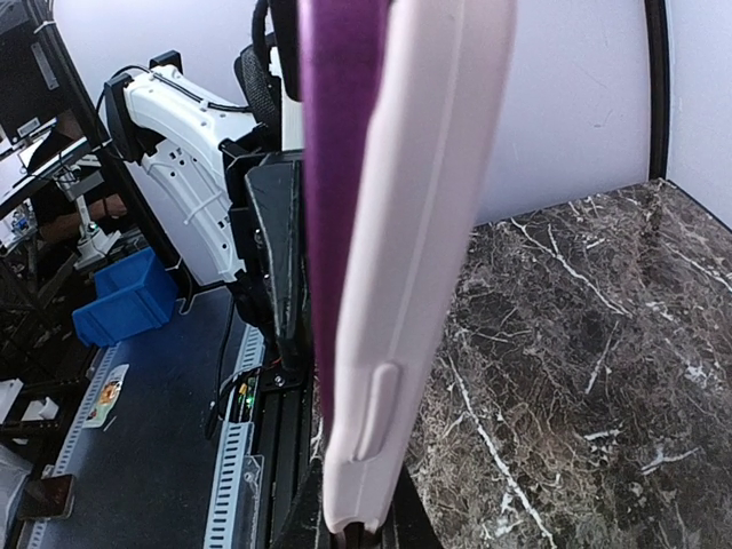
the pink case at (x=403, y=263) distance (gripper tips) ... 7 centimeters
